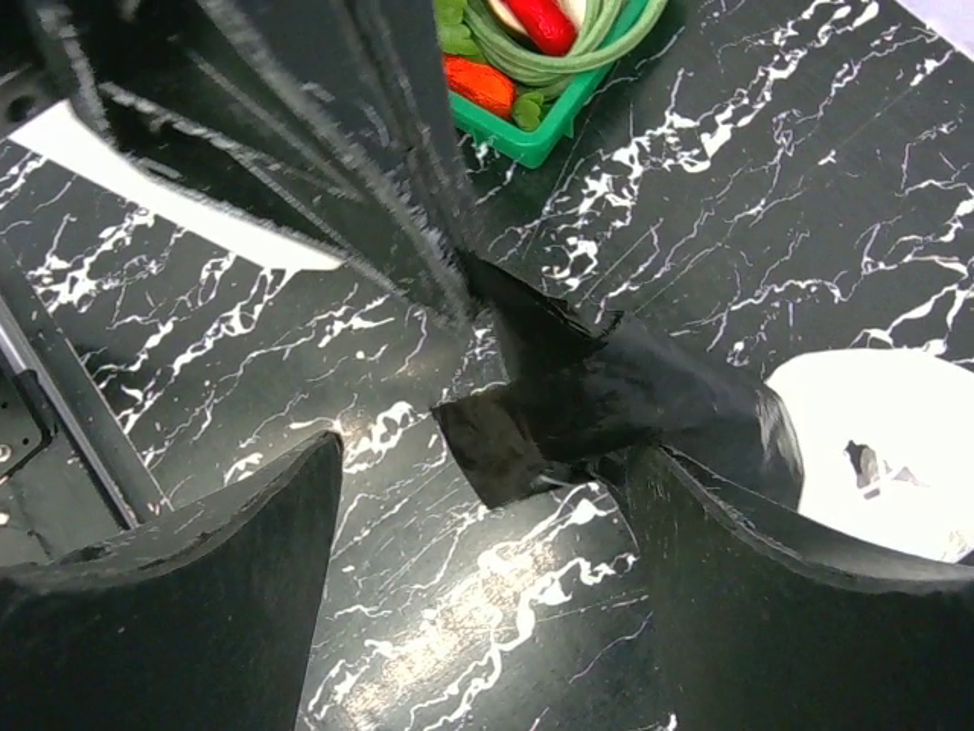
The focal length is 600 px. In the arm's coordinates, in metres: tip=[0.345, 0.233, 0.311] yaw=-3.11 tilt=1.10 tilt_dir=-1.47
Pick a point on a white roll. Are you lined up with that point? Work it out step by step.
White roll: pixel (868, 434)
Where the gripper would land if it went straight down: (544, 490)
Error right in the picture: about 0.185 m
Error up in the picture: about 0.025 m
Picture right, in the arm's axes = (cos(yaw), sin(yaw)) = (cos(-3.11), sin(-3.11)) = (-1.000, -0.032)
Picture up, in the arm's axes = (-sin(yaw), cos(yaw)) = (0.032, -1.000)
Move = error right * picture right + error up * picture up = 0.185 * (-1.000, -0.032) + 0.025 * (0.032, -1.000) = (-0.184, -0.031) m
Target = tip + move = (0.345, 0.233) + (-0.184, -0.031) = (0.161, 0.202) m
Distance to move = sqrt((-0.184)^2 + (-0.031)^2) = 0.187 m
Lined up (within 0.02 m)? 0.187 >= 0.02, so no
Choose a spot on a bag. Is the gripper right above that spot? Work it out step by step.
Bag: pixel (639, 389)
Where the gripper would land if it went straight down: (544, 490)
Error right in the picture: about 0.035 m
Error up in the picture: about 0.009 m
Picture right, in the arm's axes = (cos(yaw), sin(yaw)) = (cos(-3.11), sin(-3.11)) = (-1.000, -0.032)
Picture up, in the arm's axes = (-sin(yaw), cos(yaw)) = (0.032, -1.000)
Move = error right * picture right + error up * picture up = 0.035 * (-1.000, -0.032) + 0.009 * (0.032, -1.000) = (-0.035, -0.010) m
Target = tip + move = (0.345, 0.233) + (-0.035, -0.010) = (0.310, 0.223) m
Distance to move = sqrt((-0.035)^2 + (-0.010)^2) = 0.036 m
Lined up (within 0.02 m)? 0.036 >= 0.02, so no
